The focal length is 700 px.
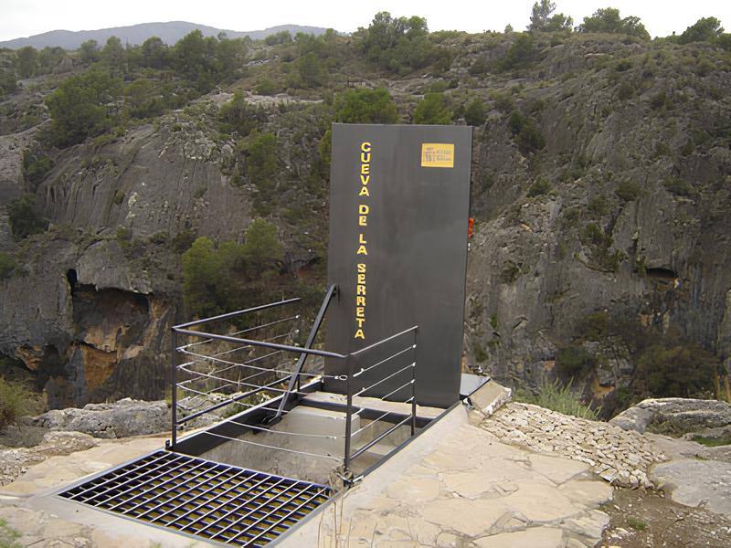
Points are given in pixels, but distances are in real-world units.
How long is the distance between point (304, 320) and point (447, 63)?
24.9 m

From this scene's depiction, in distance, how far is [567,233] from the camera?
27078 millimetres

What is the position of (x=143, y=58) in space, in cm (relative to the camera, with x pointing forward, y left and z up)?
(5047, 1605, 1553)

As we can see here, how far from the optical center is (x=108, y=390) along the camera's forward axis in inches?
1223

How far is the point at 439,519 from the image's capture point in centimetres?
414

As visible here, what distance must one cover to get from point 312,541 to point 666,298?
25475 millimetres

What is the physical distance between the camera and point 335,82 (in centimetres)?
4562

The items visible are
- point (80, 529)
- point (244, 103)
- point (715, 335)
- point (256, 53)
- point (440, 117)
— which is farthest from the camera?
point (256, 53)

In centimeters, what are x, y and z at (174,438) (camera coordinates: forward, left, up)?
(520, 142, -123)

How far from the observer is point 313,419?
626cm

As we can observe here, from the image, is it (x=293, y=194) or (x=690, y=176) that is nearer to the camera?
(x=690, y=176)

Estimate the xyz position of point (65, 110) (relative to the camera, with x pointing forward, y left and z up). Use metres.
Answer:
(40.59, 17.42, 9.52)

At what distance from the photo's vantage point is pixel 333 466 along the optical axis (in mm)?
6180

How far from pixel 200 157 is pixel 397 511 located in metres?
33.1

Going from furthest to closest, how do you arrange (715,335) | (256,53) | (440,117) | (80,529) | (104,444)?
(256,53)
(440,117)
(715,335)
(104,444)
(80,529)

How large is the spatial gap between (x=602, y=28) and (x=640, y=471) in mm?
50047

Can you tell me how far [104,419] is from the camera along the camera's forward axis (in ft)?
21.1

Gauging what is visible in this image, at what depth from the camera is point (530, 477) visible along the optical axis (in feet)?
16.0

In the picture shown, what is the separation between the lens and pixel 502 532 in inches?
158

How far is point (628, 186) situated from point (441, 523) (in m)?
25.6

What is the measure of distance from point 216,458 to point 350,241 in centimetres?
228

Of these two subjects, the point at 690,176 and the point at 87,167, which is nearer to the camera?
the point at 690,176
